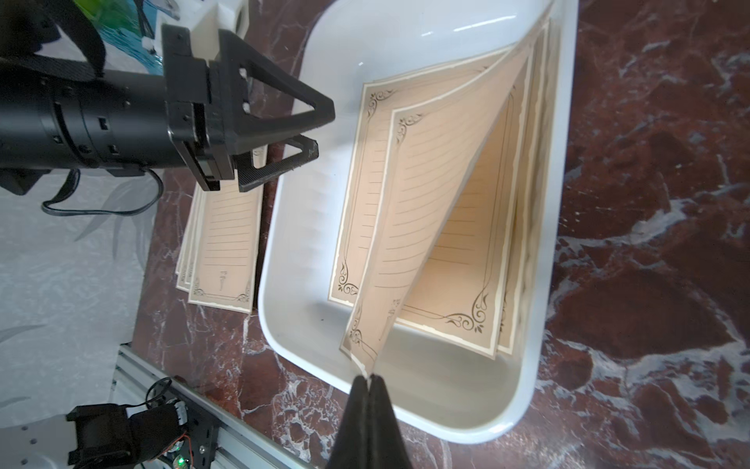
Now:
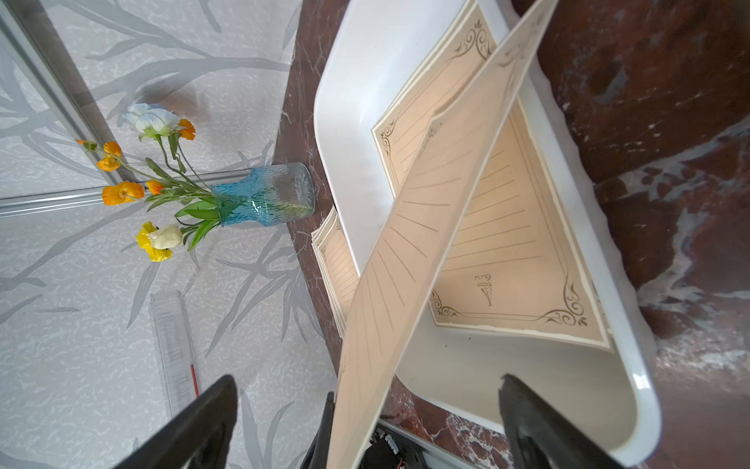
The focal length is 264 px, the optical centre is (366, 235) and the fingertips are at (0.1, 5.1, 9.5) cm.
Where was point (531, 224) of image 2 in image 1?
[475, 235]
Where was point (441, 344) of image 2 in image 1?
[317, 317]
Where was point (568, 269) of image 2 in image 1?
[489, 281]
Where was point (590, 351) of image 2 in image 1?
[474, 356]
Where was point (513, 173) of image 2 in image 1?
[482, 188]
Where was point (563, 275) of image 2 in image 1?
[482, 285]
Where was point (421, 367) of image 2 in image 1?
[285, 329]
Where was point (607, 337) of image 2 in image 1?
[494, 346]
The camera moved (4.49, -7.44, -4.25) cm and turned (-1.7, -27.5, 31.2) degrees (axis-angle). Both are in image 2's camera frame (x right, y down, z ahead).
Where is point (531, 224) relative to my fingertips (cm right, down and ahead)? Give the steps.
Match in image 1: (475, 235)
Lens distortion: small
With the camera's turn undone = (475, 235) rotated by (1.7, 27.5, -31.2) degrees = (643, 102)
Shift in y = 102 − 224 = -122 px
Pixels from centre = 102 − 235 = -133 px
Depth = (focal length × move down − pixels from centre × move ahead) ÷ shift = (264 × (-7.44) − (-133) × (-4.25)) ÷ (-122) = (-1964.16 − 565.25) ÷ (-122) = -2529.41 ÷ (-122) = 20.7 cm
Right of the camera = (x − centre x) × depth ÷ focal length = (531 − 366) × 20.7 ÷ 264 = 12.9 cm
Down from the camera = (y − centre y) × depth ÷ focal length = (224 − 235) × 20.7 ÷ 264 = -0.9 cm
Offset = (right, down, depth) − fingertips = (12.9, -0.9, 20.7) − (0.1, 5.1, 9.5) = (12.8, -6.0, 11.2) cm
Is that point where the fingertips would close? no
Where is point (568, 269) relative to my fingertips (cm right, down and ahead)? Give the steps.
Match in image 1: (489, 281)
Lens distortion: small
With the camera's turn undone = (489, 281) rotated by (1.7, 27.5, -31.2) degrees = (711, 143)
Shift in x = 711 − 568 = 143 px
Pixels from centre = 711 − 366 = 345 px
Depth = (focal length × move right − pixels from centre × move ahead) ÷ shift = (264 × 4.49 − 345 × (-4.25)) ÷ 143 = (1185.36 − (-1466.25)) ÷ 143 = 2651.61 ÷ 143 = 18.5 cm
Right of the camera ≈ 14.2 cm
Down from the camera ≈ 2.2 cm
Offset = (right, down, depth) − fingertips = (14.2, 2.2, 18.5) − (0.1, 5.1, 9.5) = (14.1, -2.9, 9.0) cm
Is that point where the fingertips would close? no
